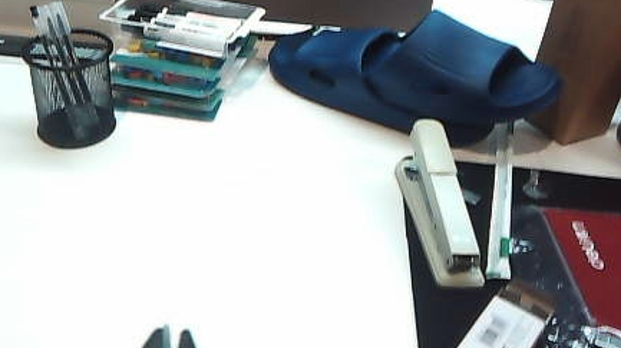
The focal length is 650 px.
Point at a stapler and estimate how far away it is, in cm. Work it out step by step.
Pixel: (426, 174)
Edge pixels: (413, 129), (462, 287)
Size in pixels = √((462 - 413)² + (287 - 129)²) = 165 px
Real size ≈ 14.5 cm
Depth = focal length × real size / size in pixels = 650 × 14.5 / 165 = 57.1 cm
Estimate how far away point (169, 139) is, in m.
0.69
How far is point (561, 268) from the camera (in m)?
0.54
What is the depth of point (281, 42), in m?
0.82
